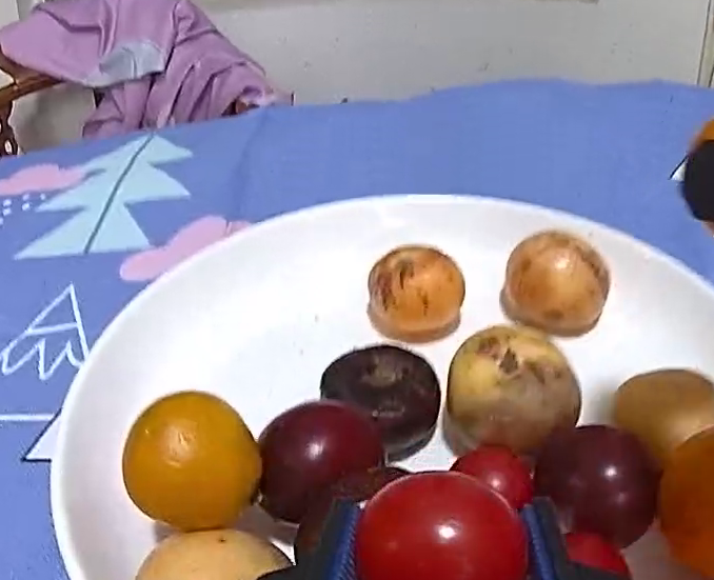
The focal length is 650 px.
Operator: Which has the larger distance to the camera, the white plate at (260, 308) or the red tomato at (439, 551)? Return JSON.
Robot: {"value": "white plate"}
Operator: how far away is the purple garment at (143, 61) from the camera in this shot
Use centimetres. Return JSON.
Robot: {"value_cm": 89}
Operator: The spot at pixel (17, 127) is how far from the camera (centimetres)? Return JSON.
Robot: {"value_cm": 118}
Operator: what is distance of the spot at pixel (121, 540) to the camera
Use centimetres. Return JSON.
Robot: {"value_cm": 18}
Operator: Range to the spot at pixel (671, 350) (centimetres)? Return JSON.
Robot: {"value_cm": 24}
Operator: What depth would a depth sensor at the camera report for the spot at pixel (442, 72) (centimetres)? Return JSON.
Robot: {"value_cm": 127}
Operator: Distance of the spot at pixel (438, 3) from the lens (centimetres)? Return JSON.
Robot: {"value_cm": 120}
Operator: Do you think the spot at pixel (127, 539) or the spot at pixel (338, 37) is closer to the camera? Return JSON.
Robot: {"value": "spot at pixel (127, 539)"}
